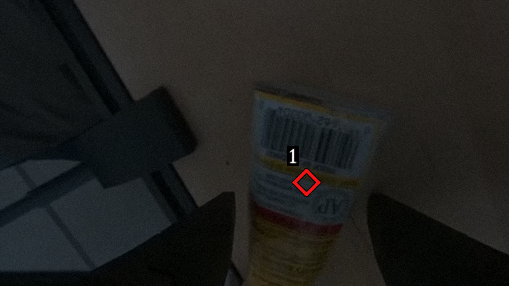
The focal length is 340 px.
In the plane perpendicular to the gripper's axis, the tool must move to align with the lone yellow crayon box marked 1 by 0.3 centimetres left and 1.4 centimetres up.
